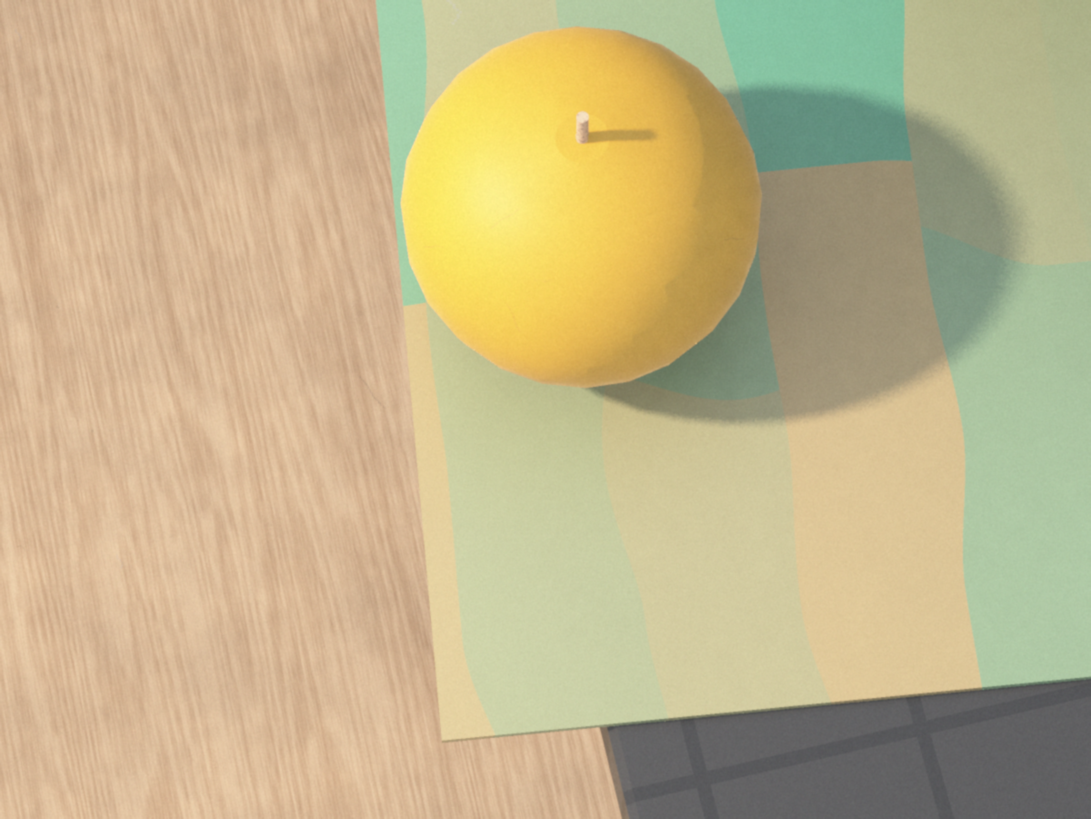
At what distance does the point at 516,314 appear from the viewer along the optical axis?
612 millimetres

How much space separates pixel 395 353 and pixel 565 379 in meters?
1.003

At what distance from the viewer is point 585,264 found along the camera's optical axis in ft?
1.980

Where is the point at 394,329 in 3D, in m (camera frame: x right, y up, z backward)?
(-0.083, 0.044, -1.633)

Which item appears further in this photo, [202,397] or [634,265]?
[202,397]

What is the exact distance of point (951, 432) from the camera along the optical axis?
65.9cm

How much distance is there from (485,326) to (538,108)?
0.047 meters

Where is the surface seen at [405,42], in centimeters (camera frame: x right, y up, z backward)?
(-3.3, 8.5, -69.2)

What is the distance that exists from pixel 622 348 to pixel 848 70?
0.364 ft

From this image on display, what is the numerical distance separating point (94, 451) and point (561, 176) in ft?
3.411

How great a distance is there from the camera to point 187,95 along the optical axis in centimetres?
168.1

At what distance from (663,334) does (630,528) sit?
5.4 centimetres

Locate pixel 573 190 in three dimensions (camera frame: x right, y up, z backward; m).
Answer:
(0.006, 0.044, -0.603)

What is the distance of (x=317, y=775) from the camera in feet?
5.088

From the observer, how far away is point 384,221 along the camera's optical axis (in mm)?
1655

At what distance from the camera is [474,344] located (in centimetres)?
63.1

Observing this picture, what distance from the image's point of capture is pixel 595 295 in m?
0.607

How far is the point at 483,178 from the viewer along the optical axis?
60.8cm

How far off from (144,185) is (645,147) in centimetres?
108.7

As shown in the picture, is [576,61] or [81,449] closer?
[576,61]

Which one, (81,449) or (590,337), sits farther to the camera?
(81,449)
